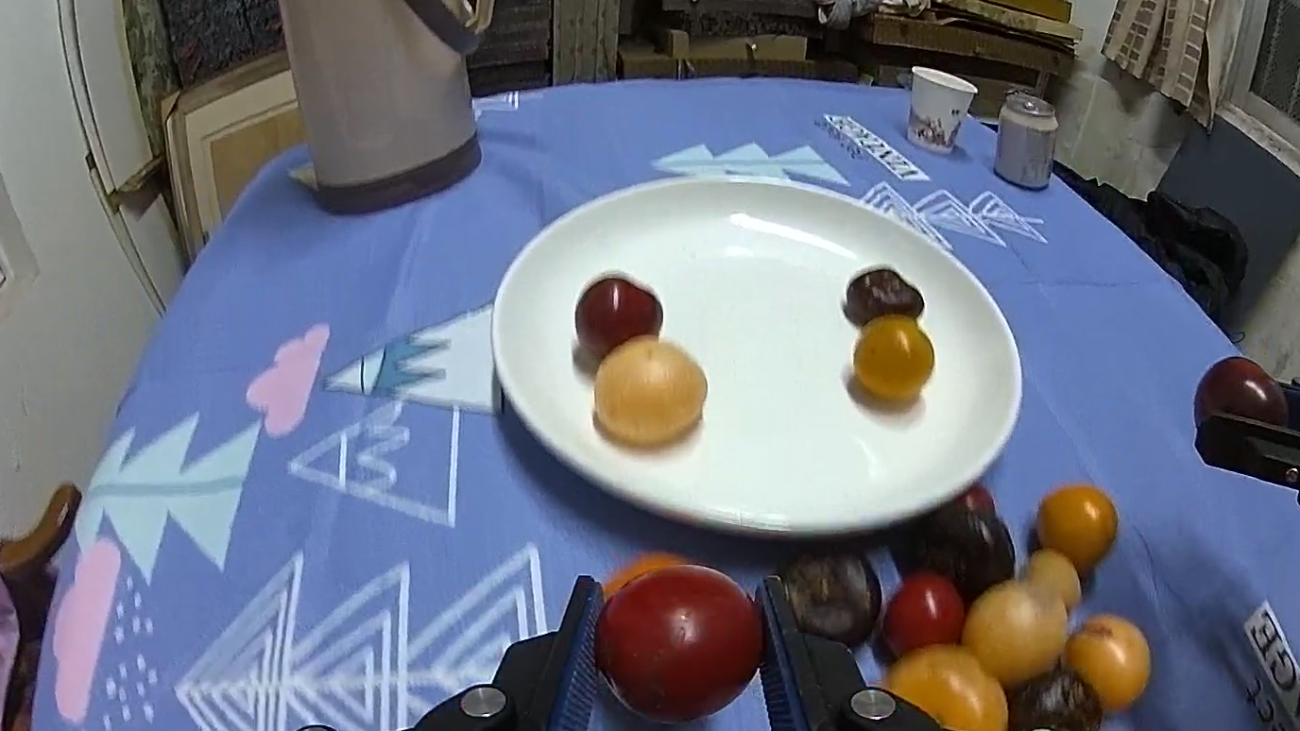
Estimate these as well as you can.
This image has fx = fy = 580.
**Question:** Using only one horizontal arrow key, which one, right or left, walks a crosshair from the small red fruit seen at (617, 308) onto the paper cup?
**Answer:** right

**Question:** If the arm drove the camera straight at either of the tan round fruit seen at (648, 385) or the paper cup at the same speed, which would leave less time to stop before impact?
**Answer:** the tan round fruit

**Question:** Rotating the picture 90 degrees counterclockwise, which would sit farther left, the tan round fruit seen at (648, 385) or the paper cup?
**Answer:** the paper cup

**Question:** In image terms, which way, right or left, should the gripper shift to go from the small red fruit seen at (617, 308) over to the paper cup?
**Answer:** right

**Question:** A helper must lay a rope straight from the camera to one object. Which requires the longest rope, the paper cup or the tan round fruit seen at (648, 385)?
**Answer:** the paper cup

